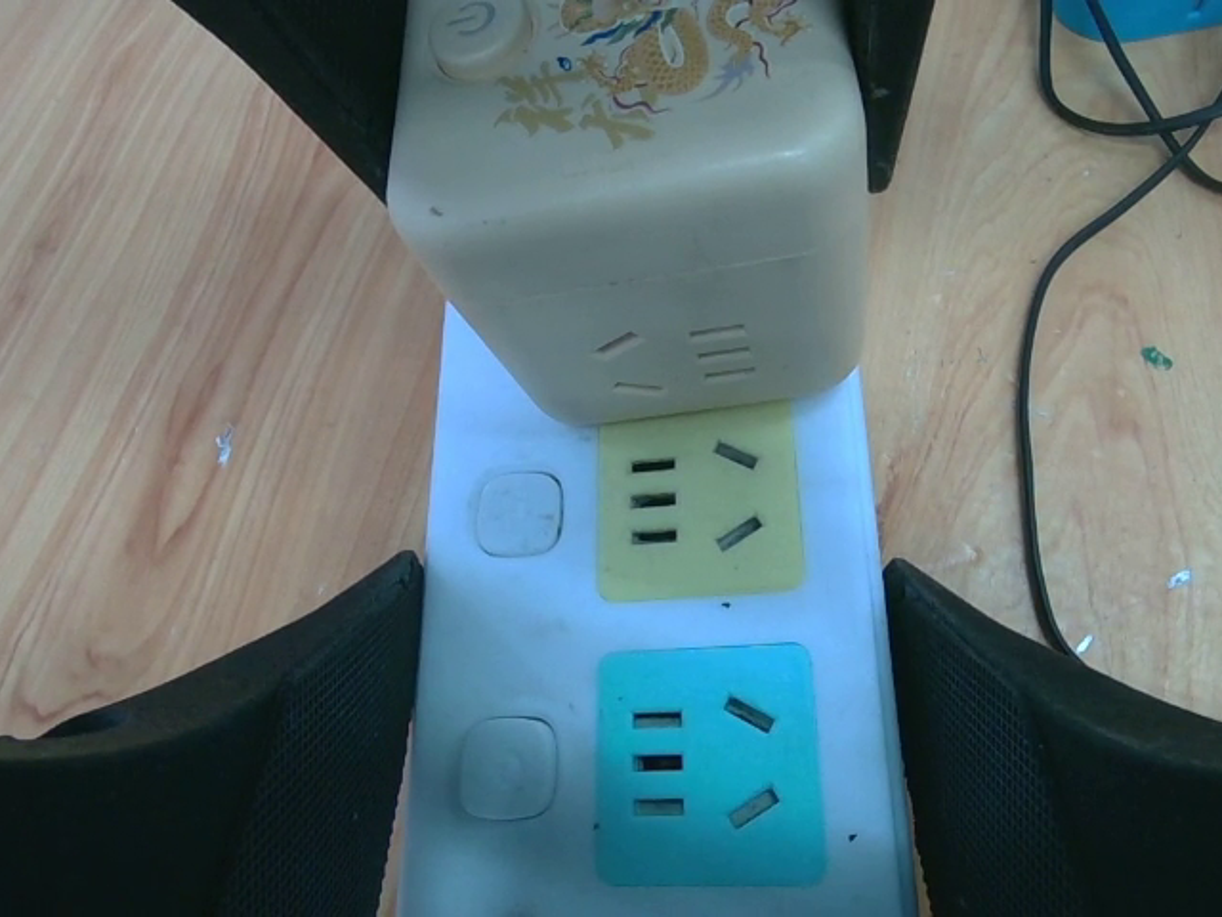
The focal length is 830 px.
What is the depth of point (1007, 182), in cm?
18.1
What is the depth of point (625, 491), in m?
0.137
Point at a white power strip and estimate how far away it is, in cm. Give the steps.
Pixel: (583, 816)
Endpoints: (424, 612), (883, 612)
Size in pixels = 883 - 424 = 459 px
Real size ~ 7.4 cm
Distance from the camera = focal length * real size / size in pixels = 830 * 7.4 / 459 = 13.4 cm
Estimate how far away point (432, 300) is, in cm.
20.0
